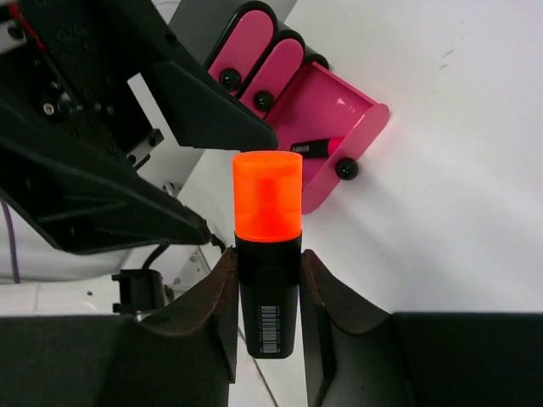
Prompt: Length of the straight line joining the spot at column 529, row 274 and the spot at column 449, row 177 in millimetres? No need to be exact. Tell me briefly.
Response: That's roughly 121 mm.

Prompt: Length of the straight line joining the spot at column 309, row 356 and the spot at column 413, row 223 in millimetres? No need to be exact. Tell me briefly.
Response: That's roughly 316 mm.

Prompt: Length of the straight line joining the spot at column 397, row 87 and the spot at column 106, row 235 in millimetres? No need to be exact. Tell me briefly.
Response: That's roughly 402 mm.

